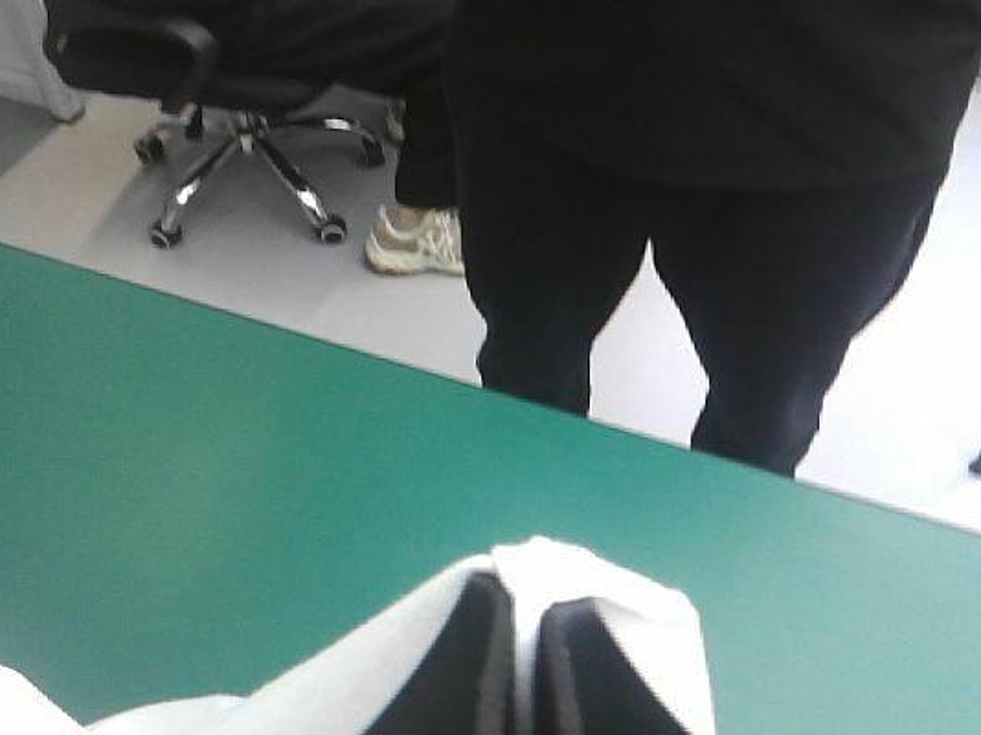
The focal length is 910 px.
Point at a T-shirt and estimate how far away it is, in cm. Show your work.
Position in the image: (713, 92)
Edge pixels: (482, 94), (969, 94)
Size in the image = 969 - 482 = 487 px
Real size ≈ 35.3 cm
Depth = focal length · real size / size in the image = 910 · 35.3 / 487 = 66.0 cm
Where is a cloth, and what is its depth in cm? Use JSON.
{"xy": [776, 276], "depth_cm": 74.5}
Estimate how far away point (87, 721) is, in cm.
45.1
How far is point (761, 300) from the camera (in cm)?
77.3
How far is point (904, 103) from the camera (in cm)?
61.1
